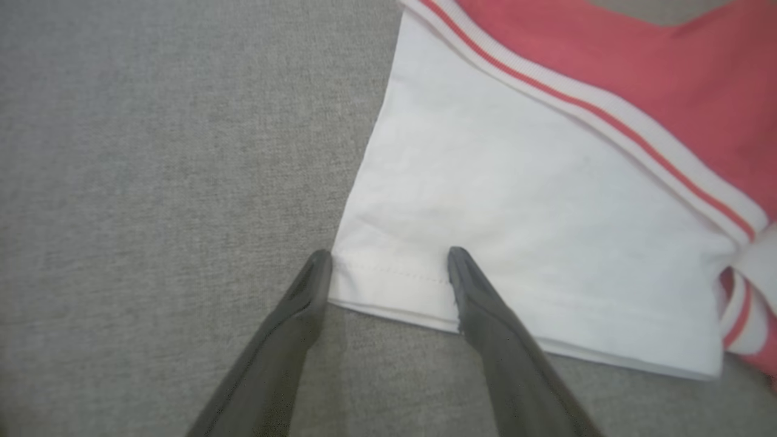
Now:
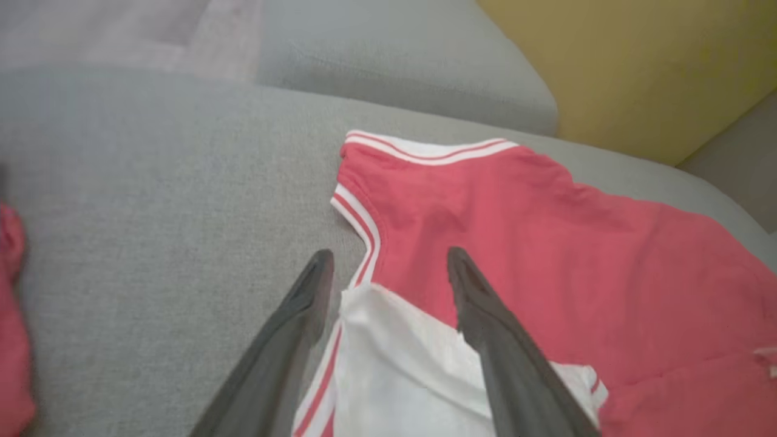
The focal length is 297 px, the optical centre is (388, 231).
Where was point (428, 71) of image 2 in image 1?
out of view
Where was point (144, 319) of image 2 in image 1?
[71, 147]
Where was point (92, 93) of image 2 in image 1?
out of view
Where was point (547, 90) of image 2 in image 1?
out of view
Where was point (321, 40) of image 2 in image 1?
out of view
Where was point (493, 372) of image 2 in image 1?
on the gripper
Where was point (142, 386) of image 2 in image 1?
[70, 216]
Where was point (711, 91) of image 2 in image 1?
out of view
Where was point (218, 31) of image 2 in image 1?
out of view
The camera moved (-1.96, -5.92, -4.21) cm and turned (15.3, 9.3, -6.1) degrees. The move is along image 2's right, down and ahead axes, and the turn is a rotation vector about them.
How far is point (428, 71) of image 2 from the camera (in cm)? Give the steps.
Same point in image 1: out of view, so can't triangulate
Depth ≈ 46.7 cm
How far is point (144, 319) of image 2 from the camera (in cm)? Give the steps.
Same point in image 1: (71, 147)
Lens distortion: too large to triangulate
Depth ≈ 13.3 cm
